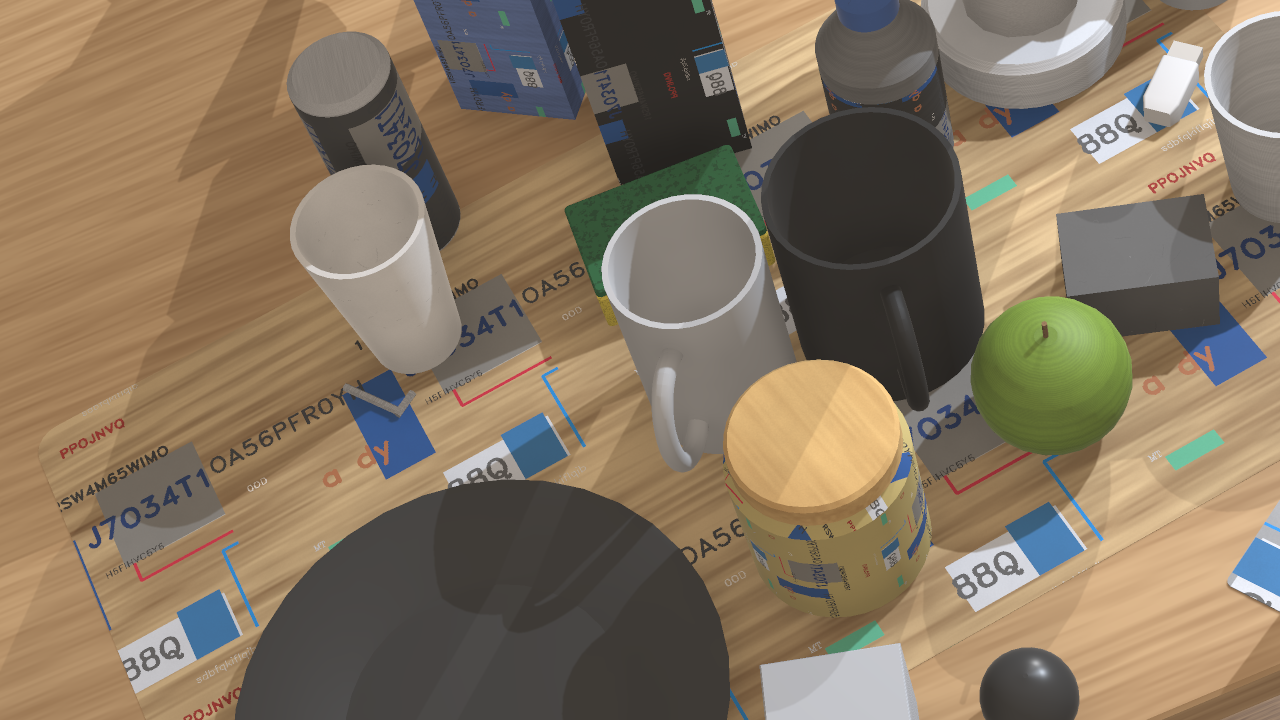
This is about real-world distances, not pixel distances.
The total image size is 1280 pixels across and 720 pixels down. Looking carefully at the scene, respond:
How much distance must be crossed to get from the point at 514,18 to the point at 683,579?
315mm

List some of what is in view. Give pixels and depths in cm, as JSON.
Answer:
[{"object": "ball", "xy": [1029, 687], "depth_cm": 101.1}]

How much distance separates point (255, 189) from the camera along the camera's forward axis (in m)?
1.31

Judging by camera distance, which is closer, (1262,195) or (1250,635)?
(1250,635)

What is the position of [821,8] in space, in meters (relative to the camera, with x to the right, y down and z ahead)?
(0.099, -0.191, 1.296)

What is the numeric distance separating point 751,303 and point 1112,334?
16.5 cm

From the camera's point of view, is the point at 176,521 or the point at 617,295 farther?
the point at 176,521

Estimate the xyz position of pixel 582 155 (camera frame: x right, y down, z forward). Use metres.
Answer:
(-0.031, -0.109, 1.276)

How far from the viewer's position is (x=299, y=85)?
3.814ft

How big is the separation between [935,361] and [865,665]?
0.599ft

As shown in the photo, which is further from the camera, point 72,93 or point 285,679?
point 72,93

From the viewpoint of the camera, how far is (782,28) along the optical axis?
1294mm

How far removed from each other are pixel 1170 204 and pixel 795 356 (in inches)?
7.67

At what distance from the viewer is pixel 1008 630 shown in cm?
107.3

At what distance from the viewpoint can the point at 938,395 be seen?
114.7 cm

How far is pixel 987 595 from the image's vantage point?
108.5 centimetres

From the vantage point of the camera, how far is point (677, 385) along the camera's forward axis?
43.61 inches

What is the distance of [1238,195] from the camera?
3.812ft
